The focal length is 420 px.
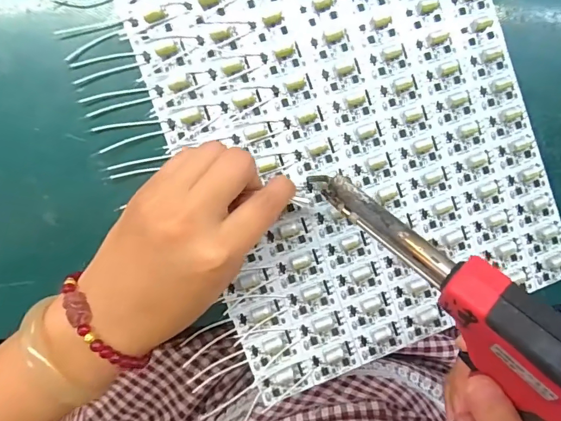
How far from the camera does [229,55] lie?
0.271 metres

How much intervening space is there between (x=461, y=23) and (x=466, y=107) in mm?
59

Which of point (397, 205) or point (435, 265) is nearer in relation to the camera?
point (435, 265)

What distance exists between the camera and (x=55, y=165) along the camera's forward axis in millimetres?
277

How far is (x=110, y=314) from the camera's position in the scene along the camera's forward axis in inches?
8.92

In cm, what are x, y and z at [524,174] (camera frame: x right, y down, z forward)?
(17.8, -2.6, 28.1)

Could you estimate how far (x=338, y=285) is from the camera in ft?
0.939

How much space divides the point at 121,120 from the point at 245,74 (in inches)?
3.32

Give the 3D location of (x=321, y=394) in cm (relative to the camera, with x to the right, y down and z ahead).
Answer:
(3.6, 14.9, 34.8)

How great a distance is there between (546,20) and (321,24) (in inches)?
6.63

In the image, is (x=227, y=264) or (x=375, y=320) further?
(x=375, y=320)

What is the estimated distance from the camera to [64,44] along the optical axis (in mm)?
269

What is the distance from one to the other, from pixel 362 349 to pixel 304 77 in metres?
0.190

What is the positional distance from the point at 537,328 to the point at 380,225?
88mm

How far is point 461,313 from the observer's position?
0.197 m

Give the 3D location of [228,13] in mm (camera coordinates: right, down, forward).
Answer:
(-33, -129, 268)

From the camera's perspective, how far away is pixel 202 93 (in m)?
0.273

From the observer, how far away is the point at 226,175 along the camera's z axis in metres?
0.220

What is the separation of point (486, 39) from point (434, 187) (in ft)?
0.371

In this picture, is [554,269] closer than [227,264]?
No

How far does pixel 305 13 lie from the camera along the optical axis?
0.270 metres
